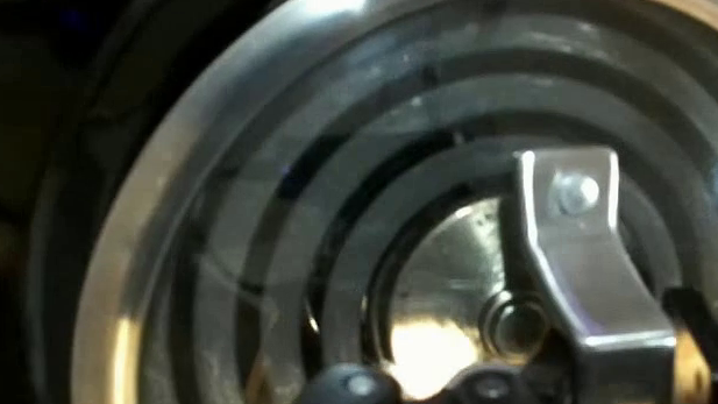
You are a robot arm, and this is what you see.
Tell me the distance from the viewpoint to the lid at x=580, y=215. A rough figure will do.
The lid at x=580, y=215 sits about 16 centimetres away.

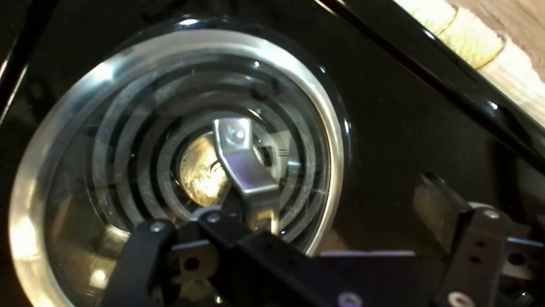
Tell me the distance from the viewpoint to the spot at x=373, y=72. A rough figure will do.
The spot at x=373, y=72 sits about 22 centimetres away.

